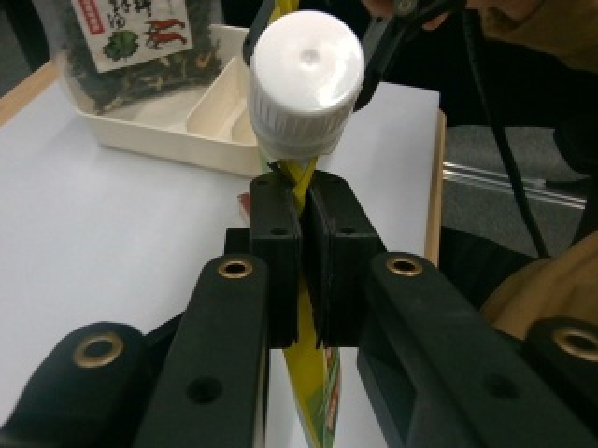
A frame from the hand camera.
Let me know the depth of point (309, 68). I need it in millimetres.
91 millimeters
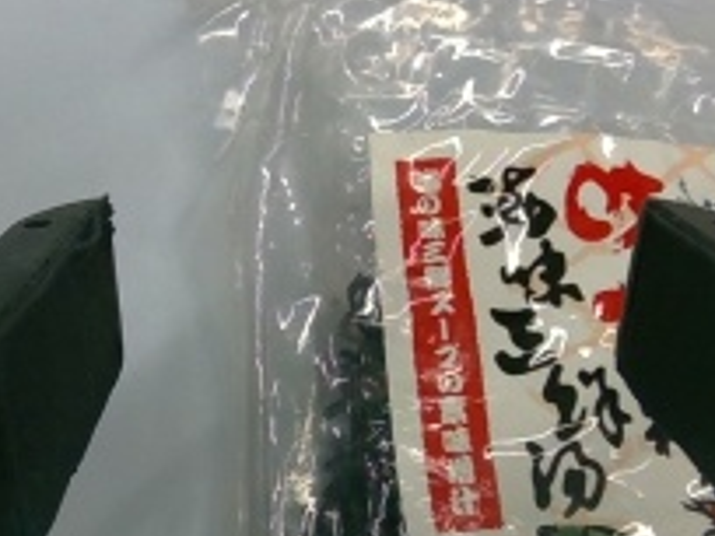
Let me know the depth of point (513, 401). I need it in millimetres.
156 millimeters
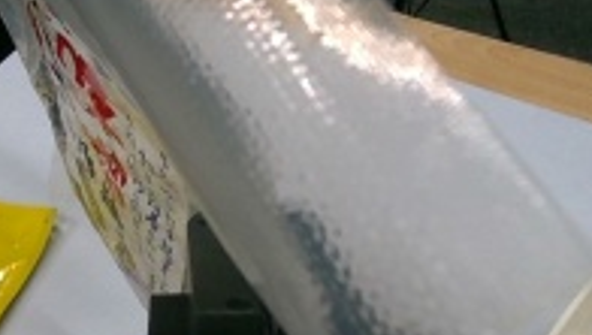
Let me know the depth of point (19, 197). I need it in millimetres.
492 millimeters
